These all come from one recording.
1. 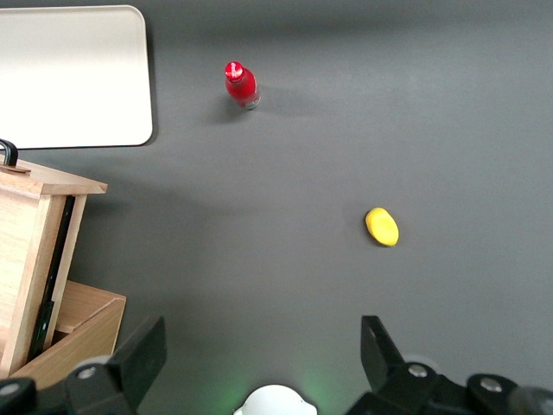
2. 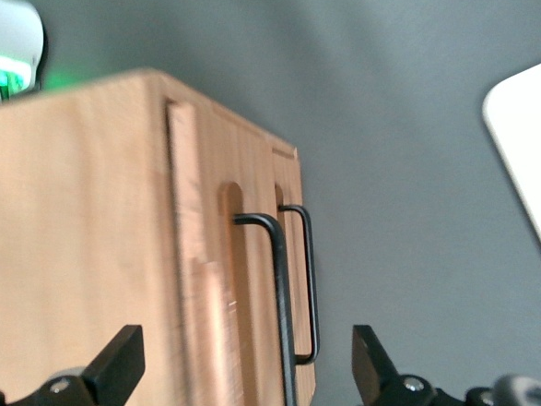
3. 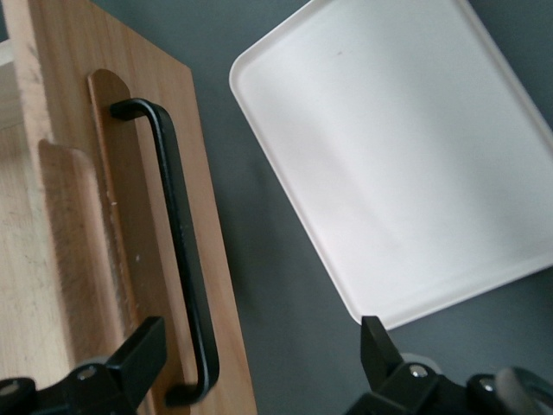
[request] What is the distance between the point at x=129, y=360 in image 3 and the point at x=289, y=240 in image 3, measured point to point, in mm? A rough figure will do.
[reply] 318
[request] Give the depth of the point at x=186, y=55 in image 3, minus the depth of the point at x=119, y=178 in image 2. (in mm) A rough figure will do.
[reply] 231
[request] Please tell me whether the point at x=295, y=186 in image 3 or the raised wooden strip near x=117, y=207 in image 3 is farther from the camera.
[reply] point at x=295, y=186 in image 3
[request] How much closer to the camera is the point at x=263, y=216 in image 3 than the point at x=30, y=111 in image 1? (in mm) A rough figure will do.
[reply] 241
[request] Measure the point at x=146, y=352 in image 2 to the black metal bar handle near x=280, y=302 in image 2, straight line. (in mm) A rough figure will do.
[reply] 91
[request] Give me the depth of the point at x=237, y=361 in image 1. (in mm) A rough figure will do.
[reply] 743
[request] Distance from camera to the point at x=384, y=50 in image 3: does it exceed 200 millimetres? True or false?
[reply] true
